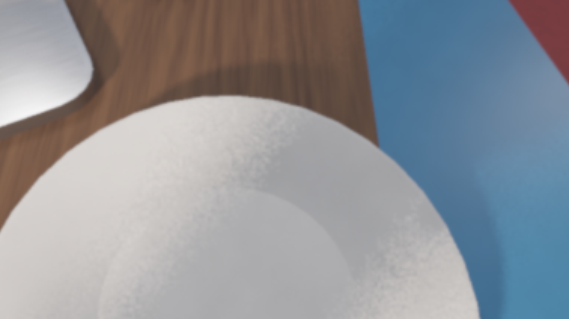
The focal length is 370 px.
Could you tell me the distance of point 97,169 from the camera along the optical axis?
0.599ft

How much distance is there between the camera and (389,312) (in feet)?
0.584

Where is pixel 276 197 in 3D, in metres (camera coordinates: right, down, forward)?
(-0.006, 0.022, 0.205)

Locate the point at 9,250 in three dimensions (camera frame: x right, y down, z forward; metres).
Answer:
(-0.126, 0.042, 0.153)

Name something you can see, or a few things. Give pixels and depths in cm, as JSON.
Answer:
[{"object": "plate", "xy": [223, 289], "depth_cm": 17.6}]

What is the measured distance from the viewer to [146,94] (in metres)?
0.232

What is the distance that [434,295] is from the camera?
6.95 inches

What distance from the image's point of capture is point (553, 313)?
0.200 meters

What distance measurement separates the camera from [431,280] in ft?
0.590

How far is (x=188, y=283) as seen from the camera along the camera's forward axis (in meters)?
0.174

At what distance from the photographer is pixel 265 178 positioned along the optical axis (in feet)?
0.678
